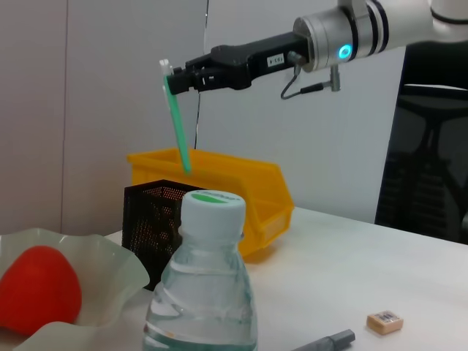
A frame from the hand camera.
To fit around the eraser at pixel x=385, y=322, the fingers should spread 2.5 centimetres.
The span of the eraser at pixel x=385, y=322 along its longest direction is 3.5 centimetres.
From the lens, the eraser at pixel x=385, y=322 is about 45.4 centimetres away.
